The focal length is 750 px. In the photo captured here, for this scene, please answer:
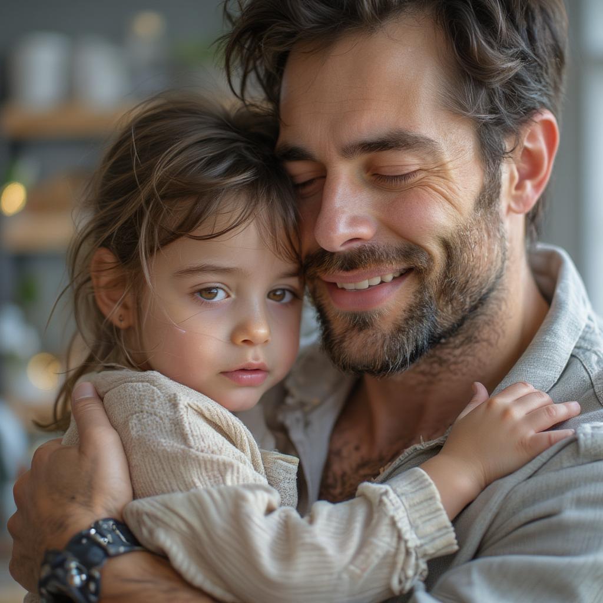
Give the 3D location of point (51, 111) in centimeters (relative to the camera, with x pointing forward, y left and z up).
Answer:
(390, 131, 100)

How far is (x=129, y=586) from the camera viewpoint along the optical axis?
107 cm

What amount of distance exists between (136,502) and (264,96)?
3.53 ft

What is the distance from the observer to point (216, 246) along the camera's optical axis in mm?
1380

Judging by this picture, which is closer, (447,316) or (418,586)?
(418,586)

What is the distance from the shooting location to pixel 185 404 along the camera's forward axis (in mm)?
1237

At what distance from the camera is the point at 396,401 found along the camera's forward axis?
5.60ft

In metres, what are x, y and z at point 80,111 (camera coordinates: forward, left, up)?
(3.89, 1.15, 0.99)

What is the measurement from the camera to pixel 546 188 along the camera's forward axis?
1914 millimetres

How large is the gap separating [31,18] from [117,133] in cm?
302

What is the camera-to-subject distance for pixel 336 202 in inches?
55.4

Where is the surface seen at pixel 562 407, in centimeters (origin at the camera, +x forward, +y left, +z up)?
(123, -43, -17)

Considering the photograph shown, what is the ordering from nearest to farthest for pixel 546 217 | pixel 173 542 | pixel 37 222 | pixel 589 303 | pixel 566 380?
pixel 173 542, pixel 566 380, pixel 589 303, pixel 546 217, pixel 37 222

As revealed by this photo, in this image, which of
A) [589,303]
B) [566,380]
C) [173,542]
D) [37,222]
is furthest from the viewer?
[37,222]

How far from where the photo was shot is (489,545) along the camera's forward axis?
3.78ft

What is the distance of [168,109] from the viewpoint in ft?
5.30

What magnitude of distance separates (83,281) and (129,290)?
0.23m

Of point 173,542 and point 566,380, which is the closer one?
point 173,542

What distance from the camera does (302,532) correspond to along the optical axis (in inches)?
42.2

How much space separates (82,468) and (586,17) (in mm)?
3670

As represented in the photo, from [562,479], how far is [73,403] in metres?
0.84

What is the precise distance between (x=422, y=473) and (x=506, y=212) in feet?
2.31

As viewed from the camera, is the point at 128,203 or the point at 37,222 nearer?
the point at 128,203
